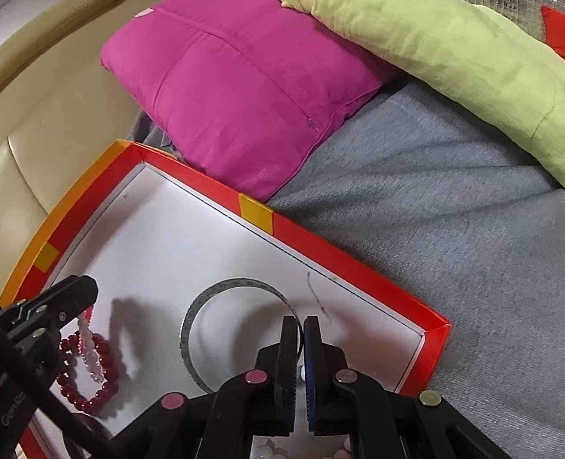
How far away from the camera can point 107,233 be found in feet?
0.616

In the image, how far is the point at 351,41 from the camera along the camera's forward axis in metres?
0.237

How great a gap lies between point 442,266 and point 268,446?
0.151 metres

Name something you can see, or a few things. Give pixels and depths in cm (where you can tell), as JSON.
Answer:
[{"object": "grey blanket", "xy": [489, 251], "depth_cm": 14.8}, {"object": "yellow-green roll", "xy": [467, 46]}, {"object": "magenta cushion", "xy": [240, 76], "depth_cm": 22.9}, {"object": "silver bangle", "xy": [205, 304]}]

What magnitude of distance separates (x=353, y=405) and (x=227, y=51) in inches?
11.67

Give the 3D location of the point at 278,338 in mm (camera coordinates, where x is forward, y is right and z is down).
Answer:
(138, -2, 59)

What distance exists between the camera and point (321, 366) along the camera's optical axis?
0.081 metres

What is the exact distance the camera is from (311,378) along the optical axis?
0.253ft

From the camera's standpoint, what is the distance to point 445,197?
0.182 m

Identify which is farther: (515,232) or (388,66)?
(388,66)

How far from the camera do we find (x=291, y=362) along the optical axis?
8.5 centimetres

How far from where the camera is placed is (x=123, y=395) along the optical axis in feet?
0.402

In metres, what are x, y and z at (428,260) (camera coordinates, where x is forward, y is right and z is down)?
(0.158, 0.096, 0.019)

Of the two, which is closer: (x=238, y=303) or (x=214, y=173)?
(x=238, y=303)

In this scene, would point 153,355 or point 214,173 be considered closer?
point 153,355

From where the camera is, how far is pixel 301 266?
6.25 inches

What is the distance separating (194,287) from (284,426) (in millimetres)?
111

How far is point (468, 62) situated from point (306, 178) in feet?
0.598
